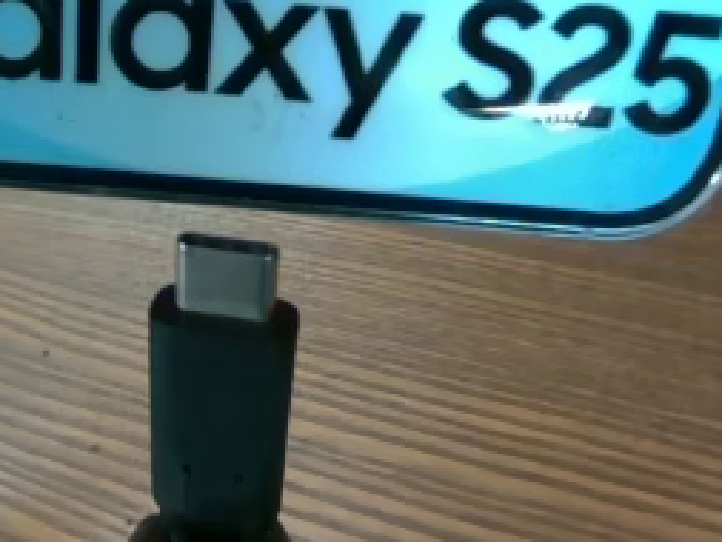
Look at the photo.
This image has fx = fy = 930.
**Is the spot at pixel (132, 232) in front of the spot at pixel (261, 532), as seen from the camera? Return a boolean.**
false

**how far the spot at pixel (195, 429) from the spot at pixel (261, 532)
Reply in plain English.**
The straight-line distance between the spot at pixel (195, 429) and the spot at pixel (261, 532) is 0.011 m.

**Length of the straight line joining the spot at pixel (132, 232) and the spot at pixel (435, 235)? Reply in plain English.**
Taking depth into account, the spot at pixel (132, 232) and the spot at pixel (435, 235) are 0.116 m apart.

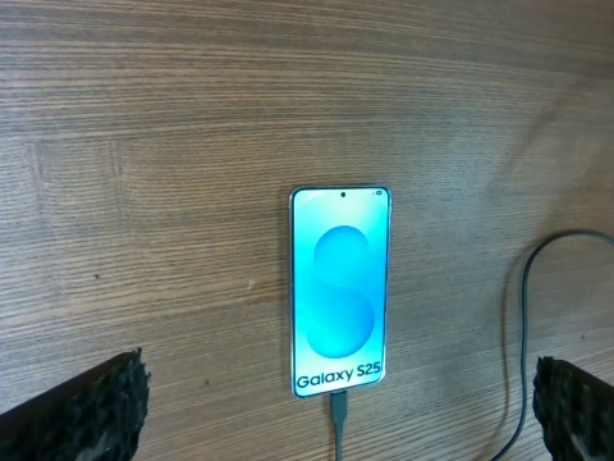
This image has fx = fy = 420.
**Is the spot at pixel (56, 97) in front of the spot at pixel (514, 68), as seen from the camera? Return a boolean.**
true

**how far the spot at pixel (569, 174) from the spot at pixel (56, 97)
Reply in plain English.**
The straight-line distance between the spot at pixel (569, 174) and the spot at pixel (56, 97) is 0.378 m.

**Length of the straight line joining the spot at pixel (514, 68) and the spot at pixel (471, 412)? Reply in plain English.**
Taking depth into account, the spot at pixel (514, 68) and the spot at pixel (471, 412) are 0.293 m apart.

